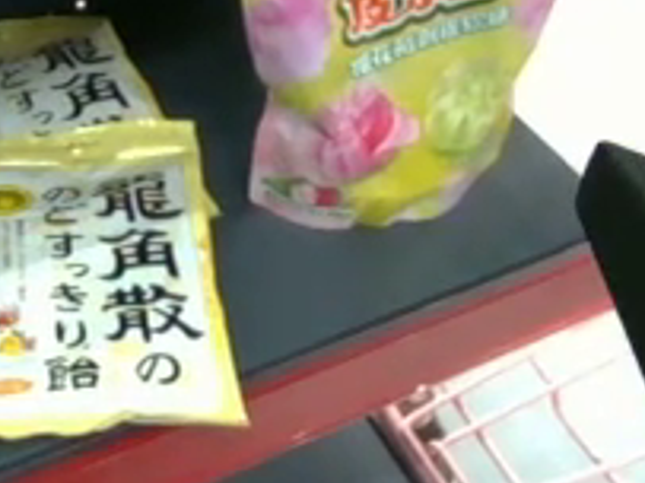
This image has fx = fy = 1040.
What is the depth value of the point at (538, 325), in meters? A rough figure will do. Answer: The depth is 0.59 m.
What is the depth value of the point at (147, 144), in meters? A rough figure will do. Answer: The depth is 0.56 m.
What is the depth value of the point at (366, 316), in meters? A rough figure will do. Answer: The depth is 0.54 m.
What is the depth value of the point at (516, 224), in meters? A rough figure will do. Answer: The depth is 0.59 m.
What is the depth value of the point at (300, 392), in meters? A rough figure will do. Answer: The depth is 0.51 m.
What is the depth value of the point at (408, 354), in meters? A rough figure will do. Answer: The depth is 0.55 m.
